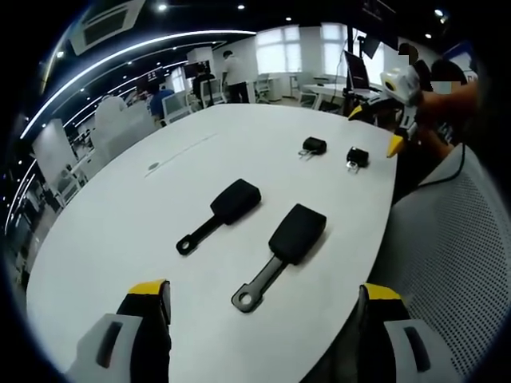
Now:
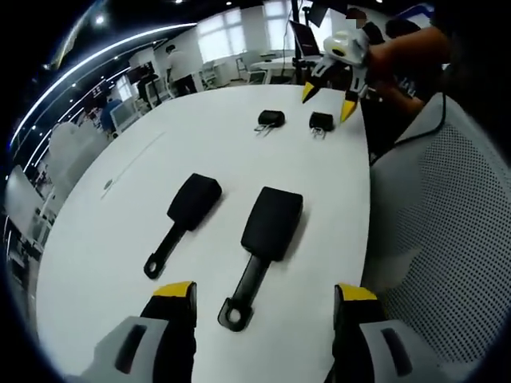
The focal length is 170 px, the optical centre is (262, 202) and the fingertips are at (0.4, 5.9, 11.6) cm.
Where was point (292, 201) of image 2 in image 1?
[317, 220]
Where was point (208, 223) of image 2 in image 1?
[244, 221]
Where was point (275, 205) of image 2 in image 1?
[302, 220]
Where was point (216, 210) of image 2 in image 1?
[253, 213]
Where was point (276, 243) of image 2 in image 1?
[296, 250]
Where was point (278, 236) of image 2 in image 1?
[299, 245]
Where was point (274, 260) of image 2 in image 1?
[291, 263]
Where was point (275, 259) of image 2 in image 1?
[292, 263]
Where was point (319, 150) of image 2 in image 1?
[351, 182]
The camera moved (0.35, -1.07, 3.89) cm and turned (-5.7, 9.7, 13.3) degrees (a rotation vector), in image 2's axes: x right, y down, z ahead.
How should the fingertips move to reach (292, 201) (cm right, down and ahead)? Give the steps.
In image 1: (317, 220)
Lens distortion: small
Corrected for the turn = (317, 220) rotated by (5.7, -9.7, -13.3) degrees = (287, 193)
Disparity in y = 193 - 201 = -8 px, too small to triangulate
Depth by eye ≈ 17.0 cm
Right of the camera = (x - centre x) · depth / focal length = (292 - 262) · 17.0 / 170 = 3.0 cm
Down from the camera = (y - centre y) · depth / focal length = (201 - 202) · 17.0 / 170 = -0.1 cm
Offset = (right, down, depth) - fingertips = (3.0, -0.1, 17.0) - (0.4, 5.9, 11.6) = (2.6, -6.0, 5.4) cm
Between the fingers? no
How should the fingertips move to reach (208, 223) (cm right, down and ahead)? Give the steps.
In image 1: (244, 221)
Lens distortion: small
Corrected for the turn = (244, 221) rotated by (5.7, -9.7, -13.3) degrees = (218, 212)
Disparity in y = 212 - 223 = -11 px
Pixels from centre = 212 - 202 = 10 px
Depth = (focal length · move down - pixels from centre · move ahead) / disparity = (170 · (-1.07) - 10 · 3.89) / (-11) = (-181.9 - 38.9) / (-11) = -220.8 / (-11) = 20.1 cm
Right of the camera ≈ -6.7 cm
Down from the camera ≈ 2.6 cm
Offset = (right, down, depth) - fingertips = (-6.7, 2.6, 20.1) - (0.4, 5.9, 11.6) = (-7.1, -3.3, 8.5) cm
Between the fingers? no
